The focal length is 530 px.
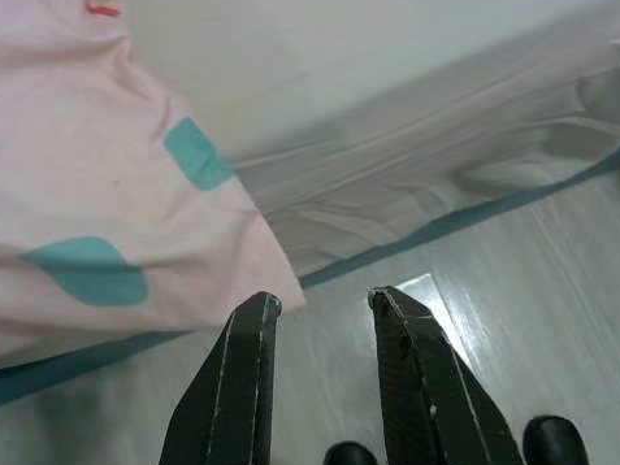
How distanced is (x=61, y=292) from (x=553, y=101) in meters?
0.29

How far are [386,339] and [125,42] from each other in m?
0.17

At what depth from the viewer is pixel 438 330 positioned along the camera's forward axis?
0.09 metres

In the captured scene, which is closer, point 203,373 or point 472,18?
point 203,373

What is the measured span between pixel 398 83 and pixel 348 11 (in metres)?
0.05

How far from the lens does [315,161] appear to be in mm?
287

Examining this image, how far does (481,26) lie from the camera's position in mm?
288

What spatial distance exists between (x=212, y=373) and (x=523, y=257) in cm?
68.0

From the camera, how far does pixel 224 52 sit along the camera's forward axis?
26.9 centimetres

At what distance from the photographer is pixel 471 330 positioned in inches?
26.26

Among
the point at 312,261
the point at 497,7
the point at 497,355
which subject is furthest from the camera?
the point at 497,355

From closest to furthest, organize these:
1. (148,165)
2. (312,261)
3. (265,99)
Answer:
(148,165) → (265,99) → (312,261)

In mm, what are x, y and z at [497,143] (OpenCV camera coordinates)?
(125, -59, 355)

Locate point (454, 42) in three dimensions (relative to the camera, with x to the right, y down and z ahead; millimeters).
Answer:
(77, -101, 285)

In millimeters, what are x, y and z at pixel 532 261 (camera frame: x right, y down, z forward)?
(290, 39, 693)

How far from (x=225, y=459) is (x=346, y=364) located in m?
0.61

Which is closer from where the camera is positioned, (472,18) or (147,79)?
(147,79)

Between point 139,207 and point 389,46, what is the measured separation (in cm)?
16.5

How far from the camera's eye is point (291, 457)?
63.2 centimetres

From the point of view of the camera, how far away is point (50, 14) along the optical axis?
0.611 ft

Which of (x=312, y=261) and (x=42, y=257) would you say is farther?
(x=312, y=261)

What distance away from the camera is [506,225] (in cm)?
70.4

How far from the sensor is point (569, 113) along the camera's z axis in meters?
0.35
